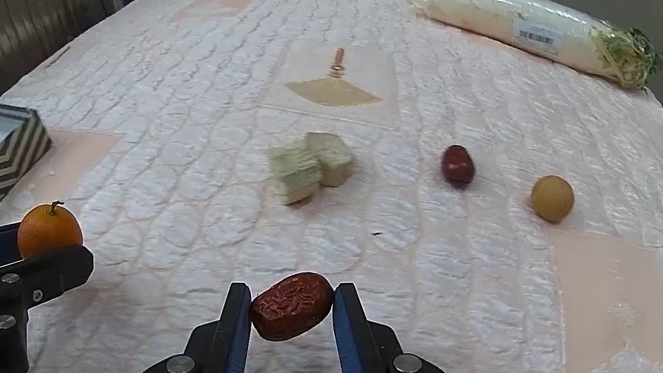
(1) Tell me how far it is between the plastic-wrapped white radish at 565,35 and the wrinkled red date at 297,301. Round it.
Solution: About 16 inches.
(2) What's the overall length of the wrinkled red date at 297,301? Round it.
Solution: About 1 inch.
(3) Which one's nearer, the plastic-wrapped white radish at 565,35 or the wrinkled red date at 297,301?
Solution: The wrinkled red date.
